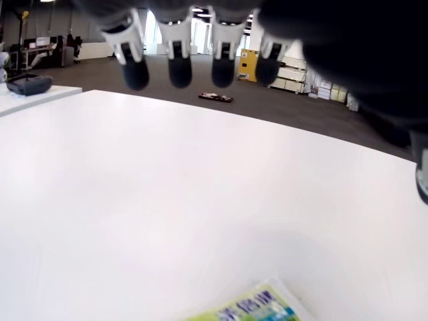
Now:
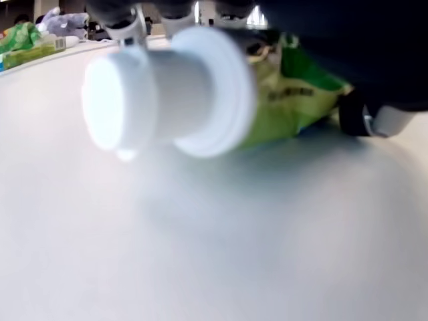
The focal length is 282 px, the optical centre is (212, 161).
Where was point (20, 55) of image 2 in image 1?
out of view
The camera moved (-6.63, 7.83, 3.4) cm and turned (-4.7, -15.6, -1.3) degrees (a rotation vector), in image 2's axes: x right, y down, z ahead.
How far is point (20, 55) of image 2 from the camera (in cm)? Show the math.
Same point in image 1: out of view, so can't triangulate
Depth by eye: about 35.1 cm
